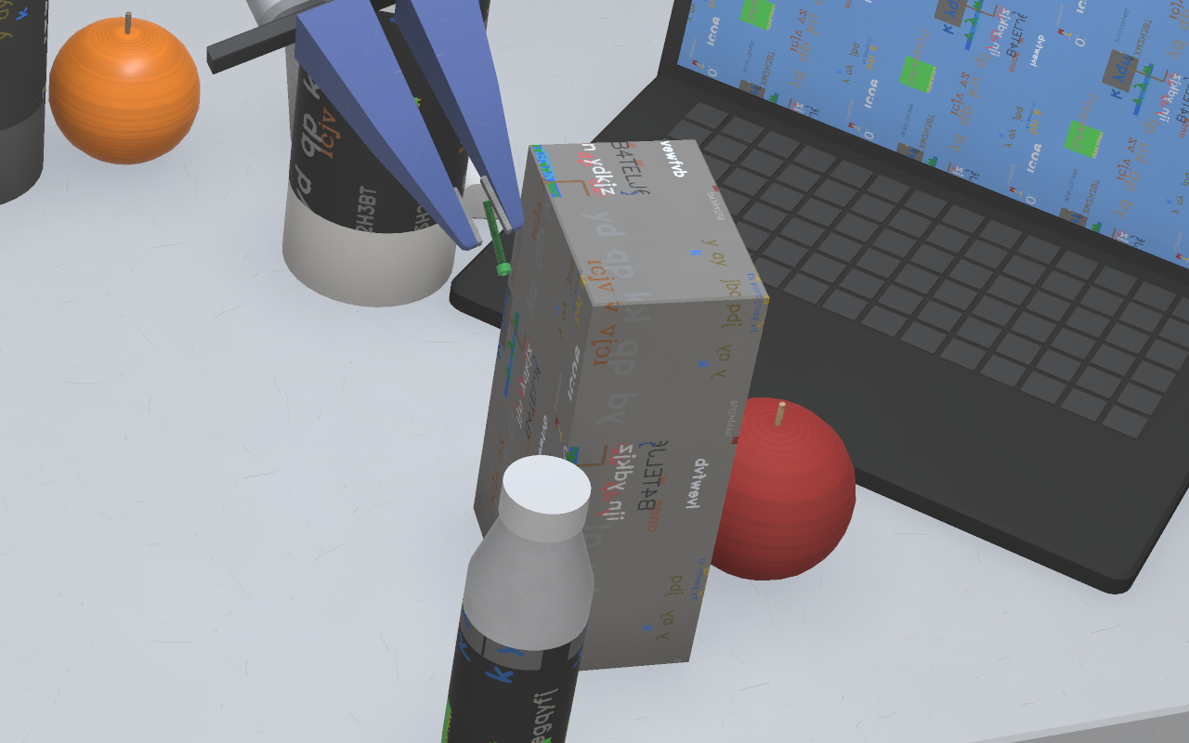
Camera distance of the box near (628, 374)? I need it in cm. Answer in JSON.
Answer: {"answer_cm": 106.6}
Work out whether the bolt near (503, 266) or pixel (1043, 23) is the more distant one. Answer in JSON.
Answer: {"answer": "pixel (1043, 23)"}
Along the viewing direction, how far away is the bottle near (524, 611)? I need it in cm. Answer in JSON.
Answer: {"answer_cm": 103.4}
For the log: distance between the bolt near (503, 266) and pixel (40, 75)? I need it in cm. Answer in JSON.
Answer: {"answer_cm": 37.1}
